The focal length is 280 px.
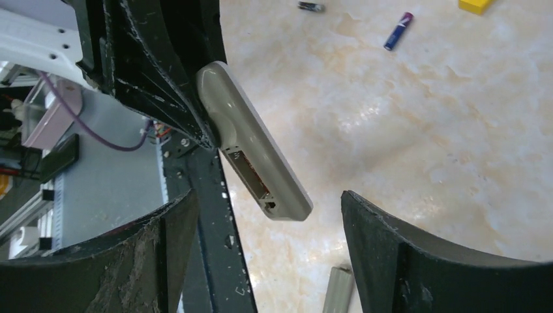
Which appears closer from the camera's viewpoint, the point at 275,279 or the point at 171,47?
the point at 171,47

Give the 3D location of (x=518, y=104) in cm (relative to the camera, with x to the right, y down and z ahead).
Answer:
(21.5, -4.8, 24.8)

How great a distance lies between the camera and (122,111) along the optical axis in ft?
1.965

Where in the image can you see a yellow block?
[476,5]

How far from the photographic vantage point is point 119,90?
19.1cm

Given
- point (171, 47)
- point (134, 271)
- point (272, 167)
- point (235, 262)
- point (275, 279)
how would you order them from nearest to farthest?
1. point (134, 271)
2. point (171, 47)
3. point (272, 167)
4. point (275, 279)
5. point (235, 262)

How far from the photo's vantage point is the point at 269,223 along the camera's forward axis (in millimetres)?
356

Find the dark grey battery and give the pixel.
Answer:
[311,6]

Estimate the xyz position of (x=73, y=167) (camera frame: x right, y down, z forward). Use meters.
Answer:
(-0.486, 0.021, 0.667)

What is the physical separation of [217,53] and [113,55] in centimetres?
6.2

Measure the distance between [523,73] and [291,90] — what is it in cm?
24.2

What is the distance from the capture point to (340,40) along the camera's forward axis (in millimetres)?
361

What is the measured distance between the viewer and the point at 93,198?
0.587m

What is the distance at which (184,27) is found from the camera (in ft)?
0.587

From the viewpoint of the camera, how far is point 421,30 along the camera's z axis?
1.011 ft

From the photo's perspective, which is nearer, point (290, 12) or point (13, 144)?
point (290, 12)

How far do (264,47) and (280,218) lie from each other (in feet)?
1.001

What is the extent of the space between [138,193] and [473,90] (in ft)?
1.691

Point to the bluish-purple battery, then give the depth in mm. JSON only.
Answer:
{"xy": [398, 30], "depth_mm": 314}

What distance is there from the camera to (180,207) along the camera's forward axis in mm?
122
